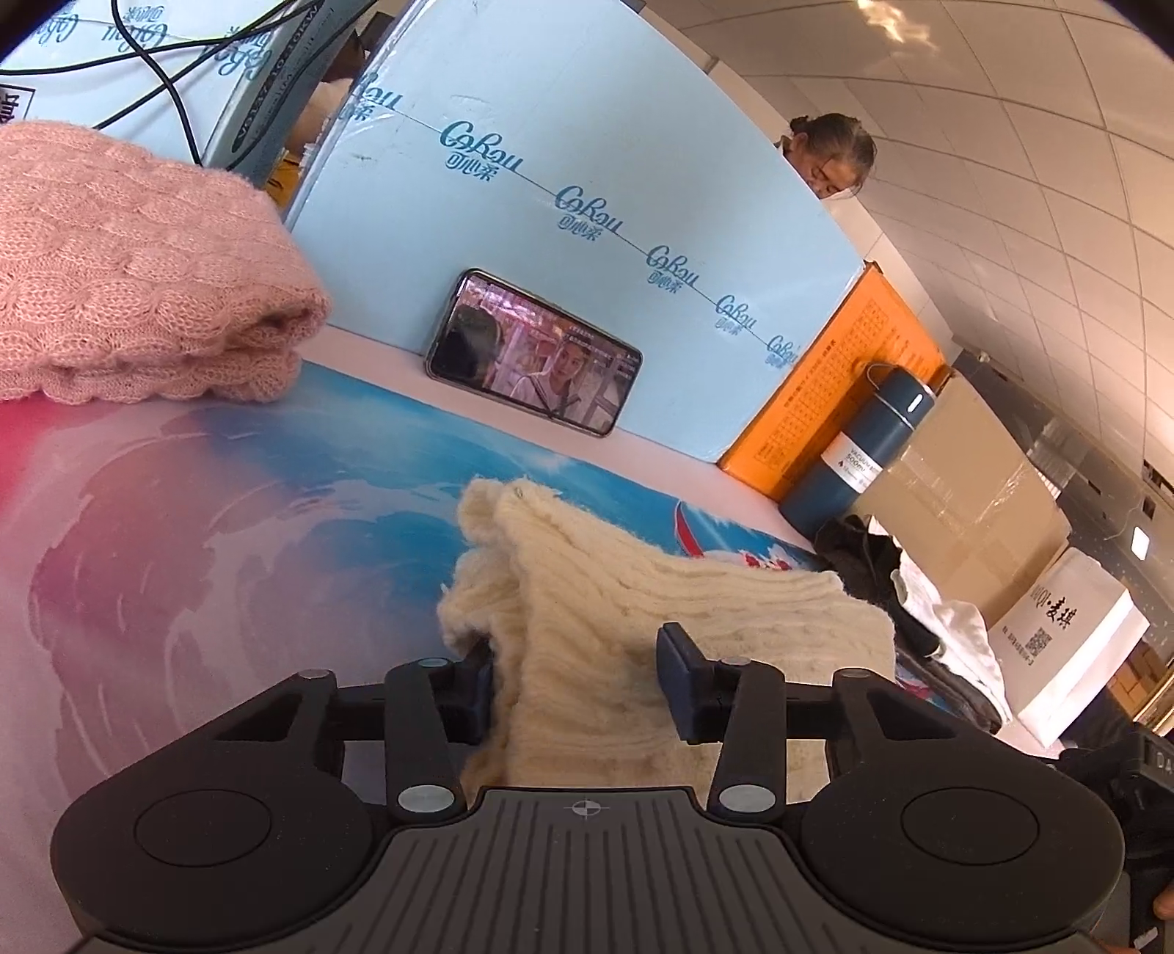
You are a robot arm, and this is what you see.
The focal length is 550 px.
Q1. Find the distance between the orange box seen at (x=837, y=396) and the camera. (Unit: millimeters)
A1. about 572 millimeters

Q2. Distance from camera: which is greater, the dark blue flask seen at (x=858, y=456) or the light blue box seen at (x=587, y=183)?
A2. the dark blue flask

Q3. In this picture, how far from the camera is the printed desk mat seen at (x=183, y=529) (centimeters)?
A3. about 13.4 centimeters

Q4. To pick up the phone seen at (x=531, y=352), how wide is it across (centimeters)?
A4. about 7.7 centimeters

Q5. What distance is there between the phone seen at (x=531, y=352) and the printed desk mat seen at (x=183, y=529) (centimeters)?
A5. about 27.2 centimeters

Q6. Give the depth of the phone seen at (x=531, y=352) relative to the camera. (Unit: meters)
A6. about 0.367 meters

